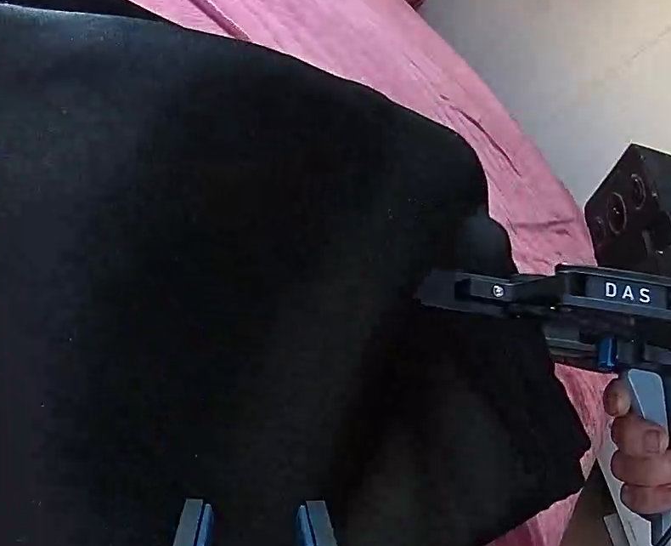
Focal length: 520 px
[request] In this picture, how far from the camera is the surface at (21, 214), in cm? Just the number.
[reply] 12.2
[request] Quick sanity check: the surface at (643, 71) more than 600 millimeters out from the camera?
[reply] yes
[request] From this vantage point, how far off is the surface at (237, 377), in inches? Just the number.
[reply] 5.5
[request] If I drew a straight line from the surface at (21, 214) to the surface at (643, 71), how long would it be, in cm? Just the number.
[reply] 171.9
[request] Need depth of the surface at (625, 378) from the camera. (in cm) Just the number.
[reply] 24.0
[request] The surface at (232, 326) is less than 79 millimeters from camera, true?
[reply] no
